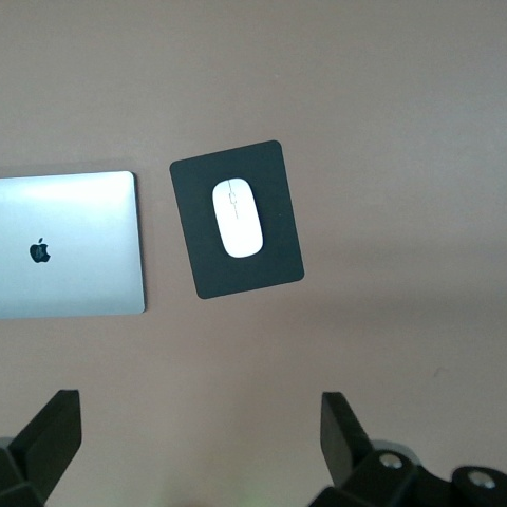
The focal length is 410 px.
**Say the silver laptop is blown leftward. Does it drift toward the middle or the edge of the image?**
the edge

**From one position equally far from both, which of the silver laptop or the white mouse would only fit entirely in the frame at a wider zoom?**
the silver laptop

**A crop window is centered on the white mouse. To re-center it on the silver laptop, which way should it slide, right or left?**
left

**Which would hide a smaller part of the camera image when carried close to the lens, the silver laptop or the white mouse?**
the white mouse

